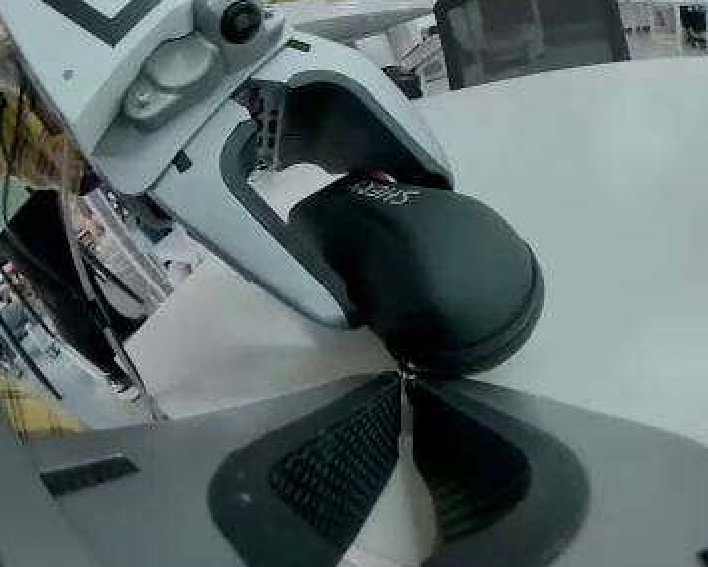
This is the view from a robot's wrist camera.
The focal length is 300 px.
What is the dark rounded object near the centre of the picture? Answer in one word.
Case

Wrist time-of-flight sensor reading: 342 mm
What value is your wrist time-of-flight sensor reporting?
The wrist time-of-flight sensor is reporting 342 mm.

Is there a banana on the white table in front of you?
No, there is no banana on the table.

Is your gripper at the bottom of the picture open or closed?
Closed at the fingertips

From this vantage point, how far off is the case seen at (429,264)?
That's 0.107 m.

How distant is the case seen at (429,264) from point (340,366)?
It comes to 0.085 m.

